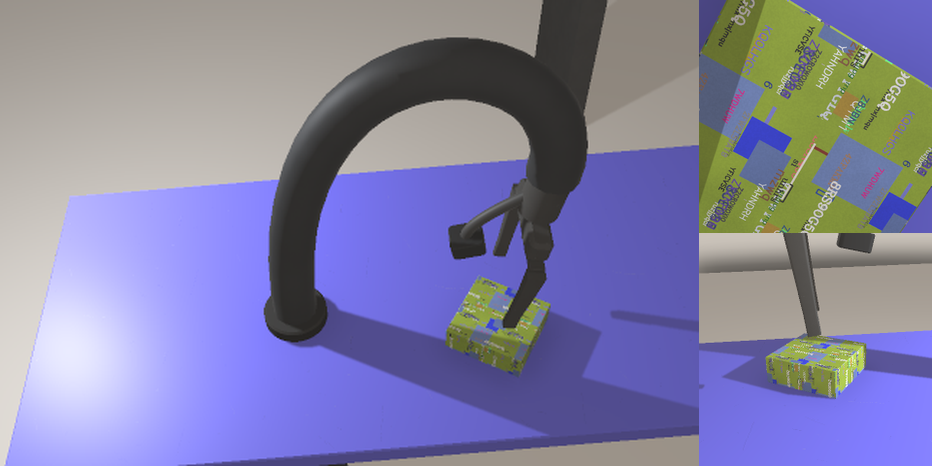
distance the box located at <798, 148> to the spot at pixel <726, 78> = 38 mm
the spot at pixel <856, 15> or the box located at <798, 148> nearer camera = the box located at <798, 148>
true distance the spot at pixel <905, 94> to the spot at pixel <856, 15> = 54 mm
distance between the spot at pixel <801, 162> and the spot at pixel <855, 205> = 29 mm
